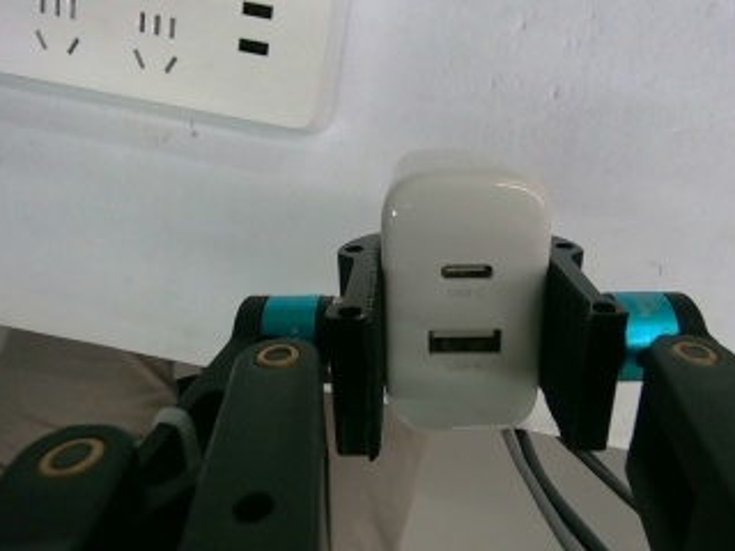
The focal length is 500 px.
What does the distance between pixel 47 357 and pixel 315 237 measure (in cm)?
33.8

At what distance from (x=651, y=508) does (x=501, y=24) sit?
20.7cm

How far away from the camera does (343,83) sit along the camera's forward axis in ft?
0.759

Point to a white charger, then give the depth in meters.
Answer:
(467, 301), 0.097 meters

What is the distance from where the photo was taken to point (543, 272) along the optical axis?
0.312 feet

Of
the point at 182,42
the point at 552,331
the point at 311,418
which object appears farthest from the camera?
the point at 182,42

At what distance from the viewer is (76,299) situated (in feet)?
0.911

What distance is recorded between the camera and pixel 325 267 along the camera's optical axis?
0.254 meters

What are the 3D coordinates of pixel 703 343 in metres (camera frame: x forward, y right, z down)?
(0.071, 0.050, 0.010)

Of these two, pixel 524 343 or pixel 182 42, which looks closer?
pixel 524 343

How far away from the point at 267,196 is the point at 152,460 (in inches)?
7.69

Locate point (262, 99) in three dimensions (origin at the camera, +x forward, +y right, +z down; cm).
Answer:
(21.0, -4.3, -7.3)

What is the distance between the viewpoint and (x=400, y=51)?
0.224m

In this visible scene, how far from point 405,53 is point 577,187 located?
0.330ft

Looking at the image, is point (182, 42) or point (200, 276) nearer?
point (182, 42)

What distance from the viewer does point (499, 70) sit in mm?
220

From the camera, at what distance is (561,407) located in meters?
0.090

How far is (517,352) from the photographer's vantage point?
10.1cm
